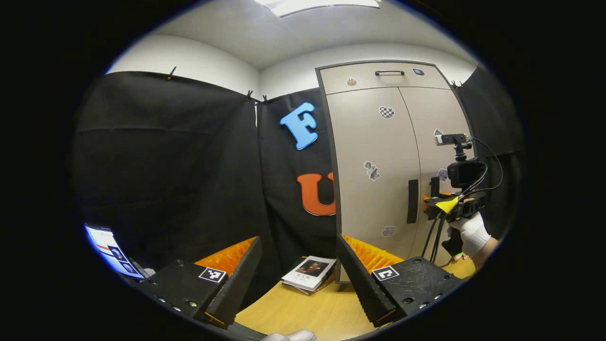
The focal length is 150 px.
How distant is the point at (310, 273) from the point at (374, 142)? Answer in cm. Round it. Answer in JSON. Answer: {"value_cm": 71}
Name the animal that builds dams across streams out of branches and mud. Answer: The beaver
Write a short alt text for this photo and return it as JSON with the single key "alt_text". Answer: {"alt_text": "Fisheye view past two orange-lined gripper jaws towards a wooden table, a pale cabinet with stickers, and a black curtain with a blue F and a red-orange U."}
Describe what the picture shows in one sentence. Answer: A wide-angle view from a gripper shows a wooden tabletop with a small stack of books or magazines, a pale cabinet dotted with stickers, black curtains with large colourful letters, and a white-gloved hand near a second camera-equipped device on the right.
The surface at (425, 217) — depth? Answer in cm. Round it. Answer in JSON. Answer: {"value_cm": 33}
